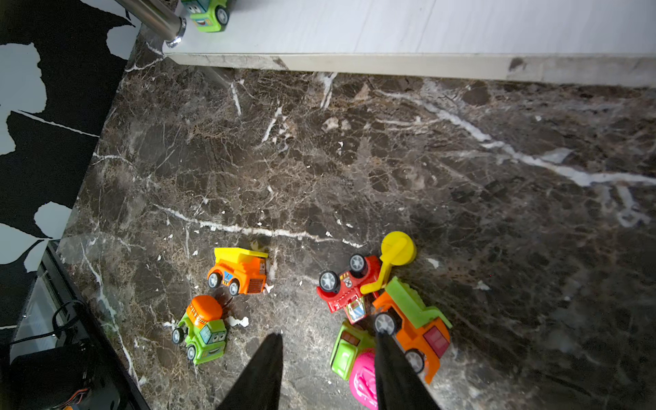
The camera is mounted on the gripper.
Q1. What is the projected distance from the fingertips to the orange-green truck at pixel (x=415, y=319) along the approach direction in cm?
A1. 2.9 centimetres

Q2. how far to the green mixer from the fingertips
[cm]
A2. 16.1 centimetres

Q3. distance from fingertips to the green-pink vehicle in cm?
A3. 5.6 centimetres

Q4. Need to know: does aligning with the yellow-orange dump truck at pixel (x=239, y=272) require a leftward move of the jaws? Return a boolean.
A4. true

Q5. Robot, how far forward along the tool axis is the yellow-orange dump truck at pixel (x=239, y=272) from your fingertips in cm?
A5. 8.9 centimetres

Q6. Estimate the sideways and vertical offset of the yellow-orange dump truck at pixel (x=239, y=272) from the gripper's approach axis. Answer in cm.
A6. 7.3 centimetres to the left, 4.2 centimetres down

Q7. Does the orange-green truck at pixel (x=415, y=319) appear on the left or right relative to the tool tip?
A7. right

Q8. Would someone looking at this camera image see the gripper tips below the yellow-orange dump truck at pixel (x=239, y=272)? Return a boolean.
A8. true

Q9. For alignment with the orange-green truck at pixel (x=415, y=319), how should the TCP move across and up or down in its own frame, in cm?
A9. 5.1 centimetres to the right, 2.3 centimetres down

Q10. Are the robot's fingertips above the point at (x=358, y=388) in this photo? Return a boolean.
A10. true

